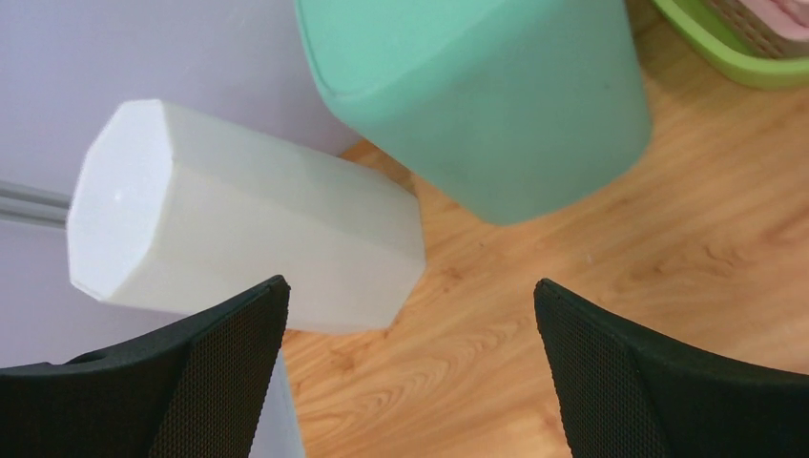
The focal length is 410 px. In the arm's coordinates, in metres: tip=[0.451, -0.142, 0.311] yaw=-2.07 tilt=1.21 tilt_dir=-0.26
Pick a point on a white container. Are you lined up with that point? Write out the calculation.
White container: at (215, 207)
Going straight down, the gripper lands at: (577, 326)
Offset right in the picture ≈ -0.188 m
Offset up in the picture ≈ 0.072 m
Picture right, in the arm's axes = (cos(yaw), sin(yaw)) = (cos(-2.07), sin(-2.07)) = (-0.479, -0.878)
Picture up, in the arm's axes = (-sin(yaw), cos(yaw)) = (0.878, -0.479)
Move = offset right * picture right + offset up * picture up = -0.188 * (-0.479, -0.878) + 0.072 * (0.878, -0.479) = (0.153, 0.131) m
New position = tip + move = (0.451, -0.142) + (0.153, 0.131) = (0.604, -0.011) m
Length of the move = sqrt(0.153^2 + 0.131^2) = 0.201 m
Lined up (within 0.02 m)? 0.201 >= 0.02, so no
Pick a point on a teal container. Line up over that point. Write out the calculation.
Teal container: at (487, 86)
Going straight down, the gripper lands at: (577, 326)
Offset right in the picture ≈ 0.008 m (as if seen from straight overhead; perspective puts the point's pixel left of the landing spot)
Offset up in the picture ≈ 0.117 m
Picture right, in the arm's axes = (cos(yaw), sin(yaw)) = (cos(-2.07), sin(-2.07)) = (-0.479, -0.878)
Picture up, in the arm's axes = (-sin(yaw), cos(yaw)) = (0.878, -0.479)
Move = offset right * picture right + offset up * picture up = 0.008 * (-0.479, -0.878) + 0.117 * (0.878, -0.479) = (0.099, -0.063) m
New position = tip + move = (0.451, -0.142) + (0.099, -0.063) = (0.550, -0.205) m
Length of the move = sqrt(0.099^2 + (-0.063)^2) = 0.117 m
Lined up already (within 0.02 m)? 0.117 >= 0.02, so no
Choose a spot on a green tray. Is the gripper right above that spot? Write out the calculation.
Green tray: at (765, 73)
Going straight down, the gripper lands at: (577, 326)
Offset right in the picture ≈ 0.155 m
Offset up in the picture ≈ 0.167 m
Picture right, in the arm's axes = (cos(yaw), sin(yaw)) = (cos(-2.07), sin(-2.07)) = (-0.479, -0.878)
Picture up, in the arm's axes = (-sin(yaw), cos(yaw)) = (0.878, -0.479)
Move = offset right * picture right + offset up * picture up = 0.155 * (-0.479, -0.878) + 0.167 * (0.878, -0.479) = (0.072, -0.216) m
New position = tip + move = (0.451, -0.142) + (0.072, -0.216) = (0.523, -0.358) m
Length of the move = sqrt(0.072^2 + (-0.216)^2) = 0.228 m
Lined up (within 0.02 m)? 0.228 >= 0.02, so no
